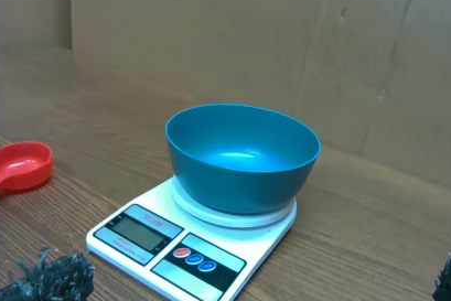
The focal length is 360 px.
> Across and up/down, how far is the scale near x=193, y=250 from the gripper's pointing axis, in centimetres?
Aligning the claw with the scale near x=193, y=250 in the gripper's own frame takes 7.0 cm to the left and 15.6 cm down.
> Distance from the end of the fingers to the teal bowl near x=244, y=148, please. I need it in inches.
The gap is 14.8 in.
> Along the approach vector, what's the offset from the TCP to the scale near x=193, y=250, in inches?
7.5 in.
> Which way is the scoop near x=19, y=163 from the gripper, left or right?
My answer: left.
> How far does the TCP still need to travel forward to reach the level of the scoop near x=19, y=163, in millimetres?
Approximately 295 mm.
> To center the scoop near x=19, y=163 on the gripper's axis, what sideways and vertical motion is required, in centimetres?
The gripper should go 29.3 cm to the left and 12.1 cm down.
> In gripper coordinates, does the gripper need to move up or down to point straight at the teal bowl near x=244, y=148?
Shift down.
